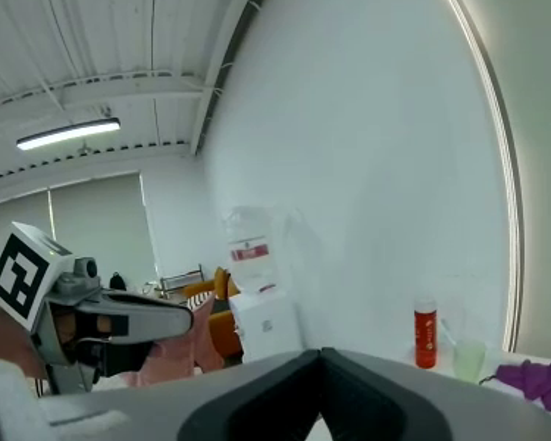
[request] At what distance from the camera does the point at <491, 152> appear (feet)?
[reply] Around 1.1 feet
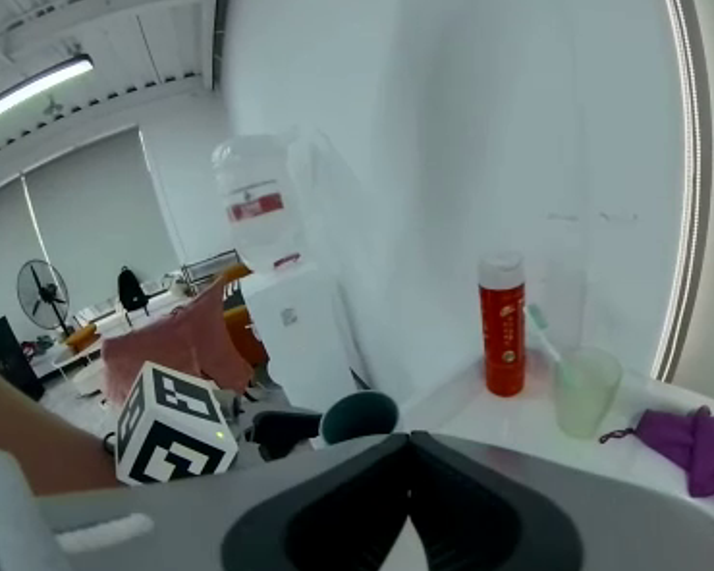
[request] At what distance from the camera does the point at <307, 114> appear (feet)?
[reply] Around 3.1 feet
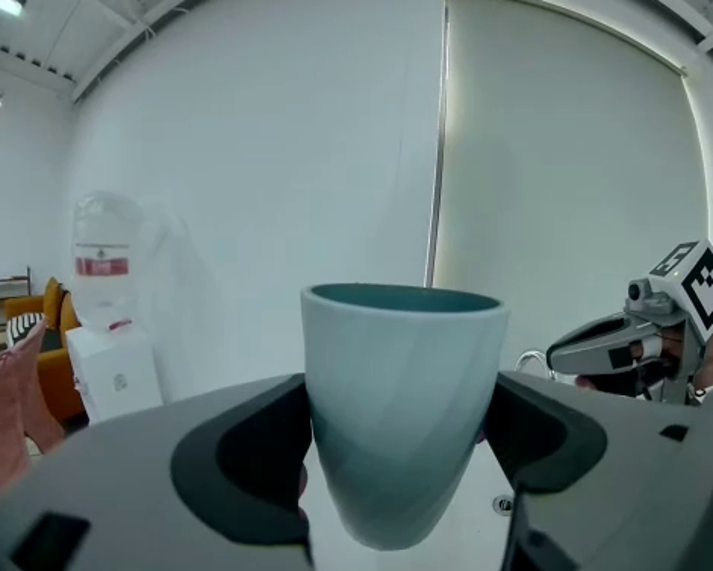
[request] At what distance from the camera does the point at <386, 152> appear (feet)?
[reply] Around 1.8 feet
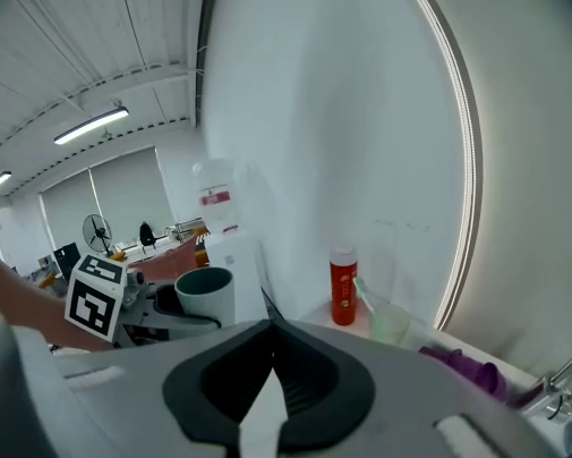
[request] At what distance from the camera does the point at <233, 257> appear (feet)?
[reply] Around 3.5 feet
